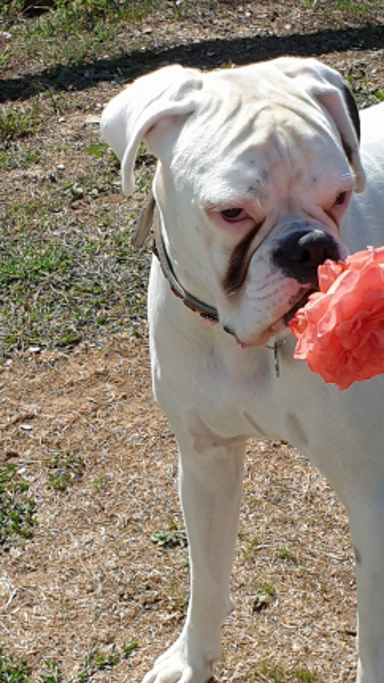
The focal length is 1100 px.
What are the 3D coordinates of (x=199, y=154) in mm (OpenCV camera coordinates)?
(14, -358, 2127)

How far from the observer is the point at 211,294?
2.25 meters

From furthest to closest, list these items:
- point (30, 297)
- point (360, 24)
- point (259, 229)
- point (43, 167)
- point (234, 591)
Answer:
point (360, 24) → point (43, 167) → point (30, 297) → point (234, 591) → point (259, 229)

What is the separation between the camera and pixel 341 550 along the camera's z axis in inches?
133

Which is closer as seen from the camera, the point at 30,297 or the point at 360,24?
the point at 30,297

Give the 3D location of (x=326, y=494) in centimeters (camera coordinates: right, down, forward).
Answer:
(43, 50, 357)

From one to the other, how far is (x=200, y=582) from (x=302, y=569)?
567 mm

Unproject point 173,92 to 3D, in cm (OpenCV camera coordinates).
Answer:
(-4, -50, 226)

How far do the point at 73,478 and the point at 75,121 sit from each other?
2528mm

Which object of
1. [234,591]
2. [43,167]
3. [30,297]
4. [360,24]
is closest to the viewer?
[234,591]

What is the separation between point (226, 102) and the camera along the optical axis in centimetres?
218

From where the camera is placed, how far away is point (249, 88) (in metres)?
2.23

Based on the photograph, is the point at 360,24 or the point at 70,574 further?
the point at 360,24

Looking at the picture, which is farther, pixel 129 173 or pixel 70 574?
pixel 70 574

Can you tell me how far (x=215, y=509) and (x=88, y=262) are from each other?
2070 millimetres

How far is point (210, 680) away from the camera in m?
2.98

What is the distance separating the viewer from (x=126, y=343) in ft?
14.0

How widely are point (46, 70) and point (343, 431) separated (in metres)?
4.27

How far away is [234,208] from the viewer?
206cm

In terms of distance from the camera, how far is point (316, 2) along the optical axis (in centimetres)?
664

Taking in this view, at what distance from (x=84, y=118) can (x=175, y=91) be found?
3.49 meters

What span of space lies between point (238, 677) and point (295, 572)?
0.42 m

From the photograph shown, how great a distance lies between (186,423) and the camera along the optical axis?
2.53 metres
